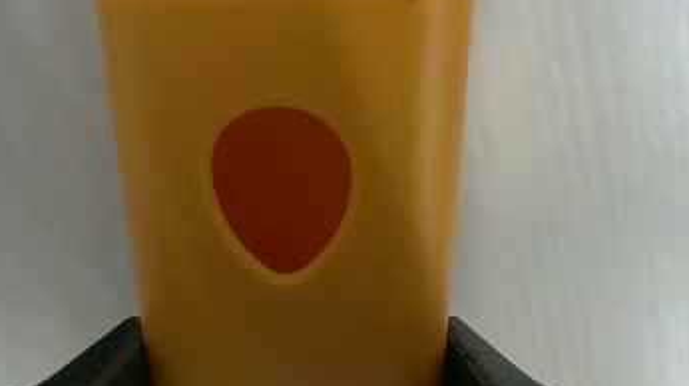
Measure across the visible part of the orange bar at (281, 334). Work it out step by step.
True size ≈ 4.8 cm
Edge pixels: (146, 334), (443, 334)
Apparent size = 443 − 146 = 297 px
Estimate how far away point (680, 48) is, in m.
0.13
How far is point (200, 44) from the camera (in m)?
0.10
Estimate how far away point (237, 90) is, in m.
0.11
